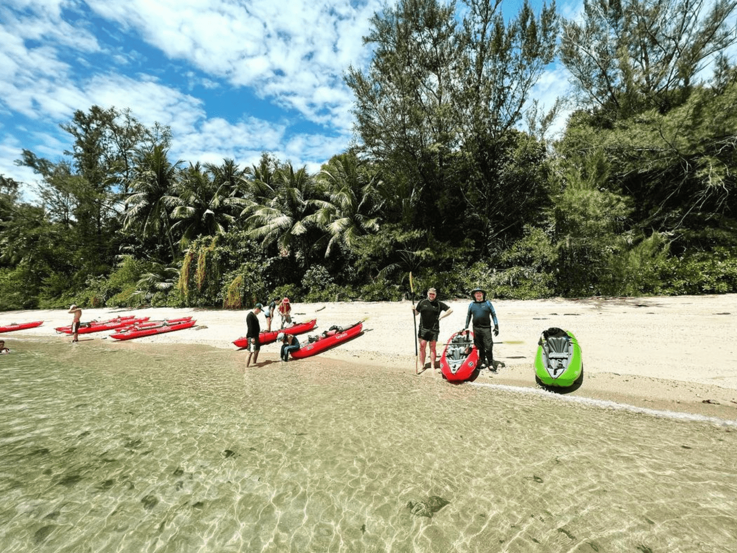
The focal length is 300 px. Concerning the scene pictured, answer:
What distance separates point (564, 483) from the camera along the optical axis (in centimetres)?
376

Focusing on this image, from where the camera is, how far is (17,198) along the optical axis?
3337 cm

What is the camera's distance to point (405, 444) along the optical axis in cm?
477

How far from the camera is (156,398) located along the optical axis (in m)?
7.11

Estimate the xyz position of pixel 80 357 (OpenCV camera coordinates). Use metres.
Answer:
(-10.82, 3.03, 11.42)

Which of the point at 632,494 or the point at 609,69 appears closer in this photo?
the point at 632,494

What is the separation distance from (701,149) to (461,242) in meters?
10.8

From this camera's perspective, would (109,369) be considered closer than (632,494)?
No

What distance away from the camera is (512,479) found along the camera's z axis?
3869 mm

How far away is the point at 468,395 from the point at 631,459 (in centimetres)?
278

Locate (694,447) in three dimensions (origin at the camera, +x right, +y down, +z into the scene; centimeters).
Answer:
(466, 244, 428)

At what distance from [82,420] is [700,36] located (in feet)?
91.4

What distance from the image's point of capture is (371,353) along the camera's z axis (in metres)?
9.93

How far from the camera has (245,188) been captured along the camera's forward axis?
25996 mm

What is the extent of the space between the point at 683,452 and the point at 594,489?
175 centimetres

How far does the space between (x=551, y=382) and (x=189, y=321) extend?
15788 millimetres

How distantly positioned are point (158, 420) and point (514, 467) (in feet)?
21.3

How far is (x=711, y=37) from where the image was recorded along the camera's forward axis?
47.4ft

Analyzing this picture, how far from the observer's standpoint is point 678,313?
991cm

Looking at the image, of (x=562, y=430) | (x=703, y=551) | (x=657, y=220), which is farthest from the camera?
(x=657, y=220)

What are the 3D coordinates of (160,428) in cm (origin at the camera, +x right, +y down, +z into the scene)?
(-392, 286, 574)

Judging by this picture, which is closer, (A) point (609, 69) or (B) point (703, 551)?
(B) point (703, 551)

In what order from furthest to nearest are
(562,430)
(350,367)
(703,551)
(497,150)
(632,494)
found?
1. (497,150)
2. (350,367)
3. (562,430)
4. (632,494)
5. (703,551)
